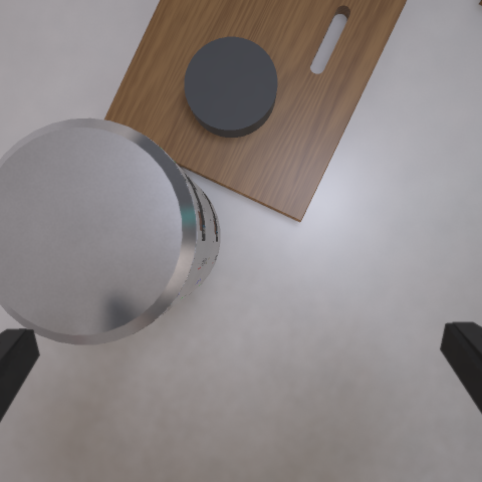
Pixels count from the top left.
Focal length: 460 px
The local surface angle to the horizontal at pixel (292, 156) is 0°.
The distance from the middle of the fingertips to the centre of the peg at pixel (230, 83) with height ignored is 10.3 cm.
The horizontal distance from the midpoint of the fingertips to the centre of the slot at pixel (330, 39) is 13.8 cm.
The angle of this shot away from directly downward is 2°.
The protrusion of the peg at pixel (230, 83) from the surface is 1.6 cm.
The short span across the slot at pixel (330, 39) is 0.8 cm.
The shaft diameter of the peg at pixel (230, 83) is 4.7 cm.
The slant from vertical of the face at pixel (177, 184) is 46°.
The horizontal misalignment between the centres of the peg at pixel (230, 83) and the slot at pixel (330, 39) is 5.9 cm.
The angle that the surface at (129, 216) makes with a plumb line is 90°.
